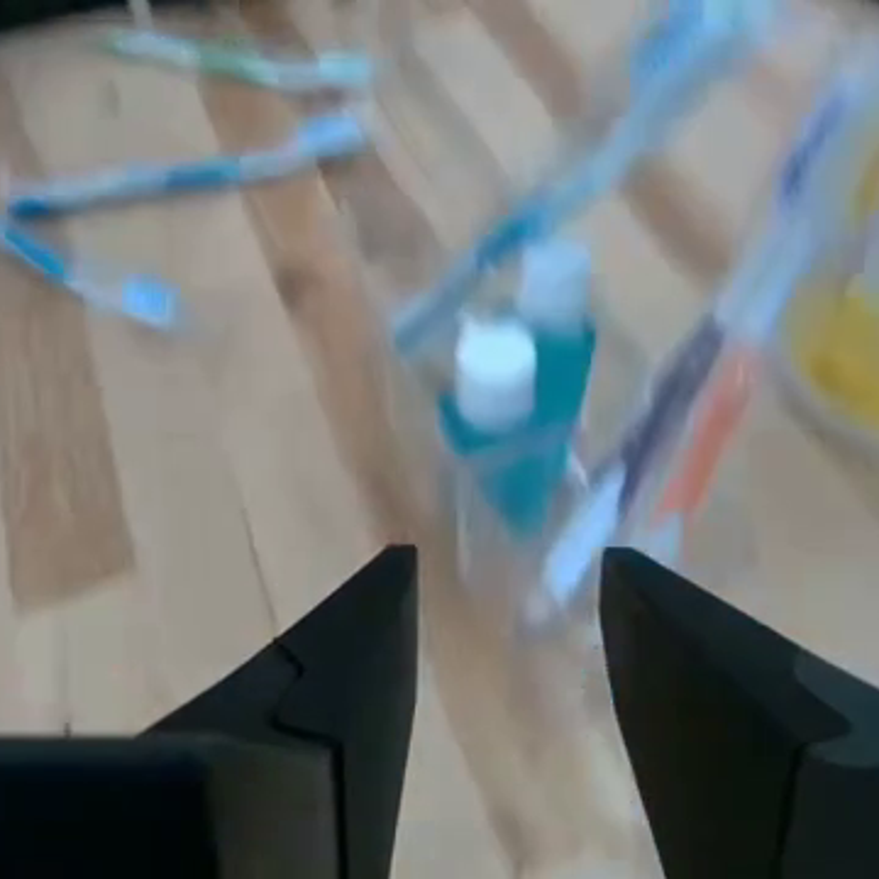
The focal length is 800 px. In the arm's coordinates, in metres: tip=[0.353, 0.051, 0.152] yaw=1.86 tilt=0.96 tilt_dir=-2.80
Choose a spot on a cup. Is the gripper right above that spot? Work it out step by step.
Cup: at (513, 452)
Where the gripper would land: (503, 804)
Error right in the image ≈ 0.007 m
Error up in the image ≈ 0.097 m
Image right, in the arm's axes = (cos(yaw), sin(yaw)) = (cos(1.86), sin(1.86)) = (-0.285, 0.958)
Image up, in the arm's axes = (-sin(yaw), cos(yaw)) = (-0.958, -0.285)
Move = error right * image right + error up * image up = 0.007 * (-0.285, 0.958) + 0.097 * (-0.958, -0.285) = (-0.095, -0.021) m
Target = tip + move = (0.353, 0.051) + (-0.095, -0.021) = (0.258, 0.030) m
Length of the move = sqrt((-0.095)^2 + (-0.021)^2) = 0.097 m
Lined up (within 0.02 m)? 0.097 >= 0.02, so no
